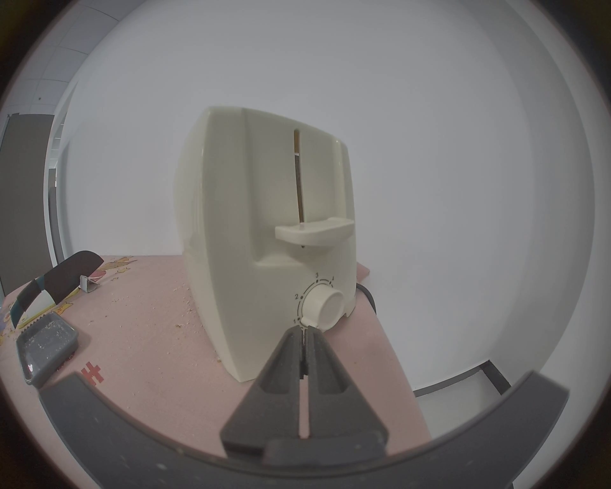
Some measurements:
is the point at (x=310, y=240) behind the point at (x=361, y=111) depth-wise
no

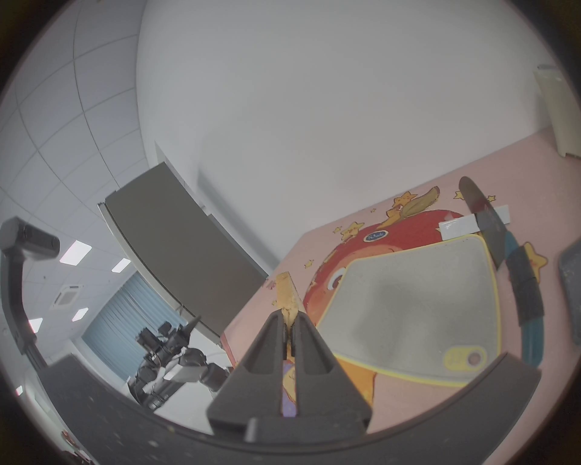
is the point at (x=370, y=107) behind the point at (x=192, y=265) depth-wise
no

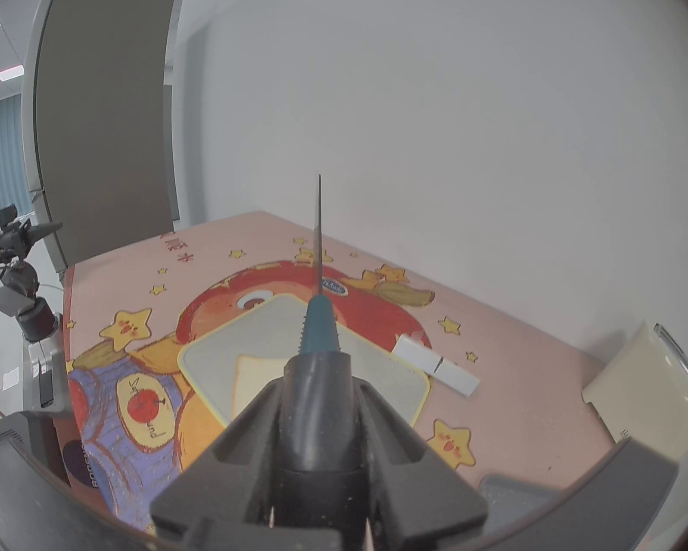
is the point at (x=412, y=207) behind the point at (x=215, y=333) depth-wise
yes

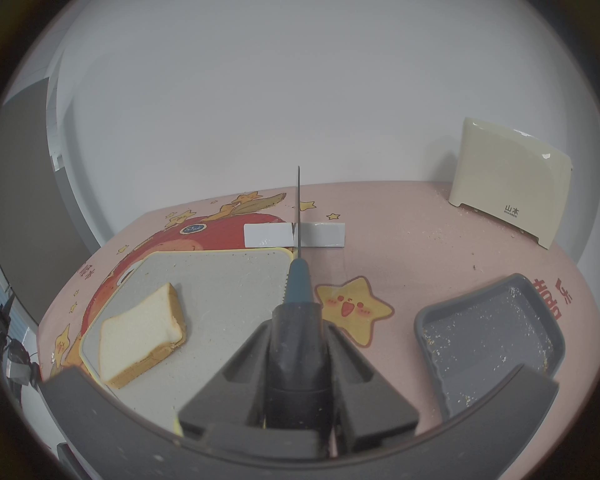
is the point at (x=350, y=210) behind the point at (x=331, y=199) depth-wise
no

